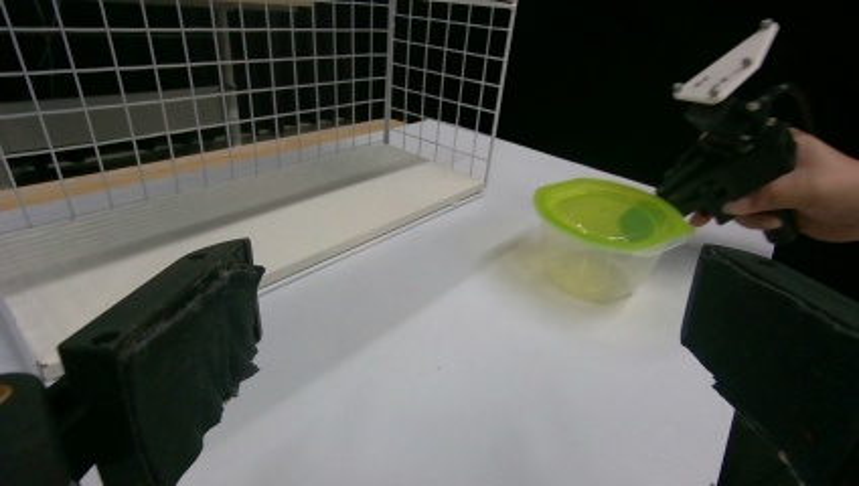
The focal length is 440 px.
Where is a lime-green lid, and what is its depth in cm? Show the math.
Pixel: (606, 217)
Edge pixels: (536, 206), (687, 223)
Span in the image = sqrt((687 - 536)^2 + (223 - 206)^2) = 152 px
Physical span ≈ 11.0 cm
Distance from the camera = focal length * physical span / span in the image = 440 * 11.0 / 152 = 31.8 cm
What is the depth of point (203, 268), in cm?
7.5
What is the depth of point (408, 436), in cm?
21.6
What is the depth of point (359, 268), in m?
0.340
